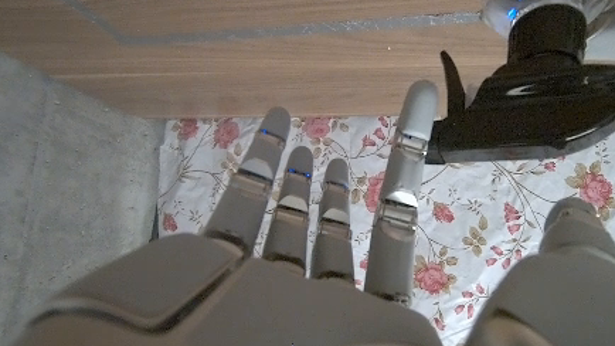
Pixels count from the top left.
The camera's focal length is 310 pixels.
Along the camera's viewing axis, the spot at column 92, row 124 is seventy-two centimetres out.
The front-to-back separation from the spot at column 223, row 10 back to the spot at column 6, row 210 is eighteen centimetres.
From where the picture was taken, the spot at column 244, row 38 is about forty-six centimetres away.
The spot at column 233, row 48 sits forty-eight centimetres from the camera.
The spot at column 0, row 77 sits fifty-nine centimetres from the camera.
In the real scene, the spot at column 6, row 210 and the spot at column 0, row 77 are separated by nineteen centimetres, point to point.
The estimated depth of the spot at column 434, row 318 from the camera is fifty-four centimetres.
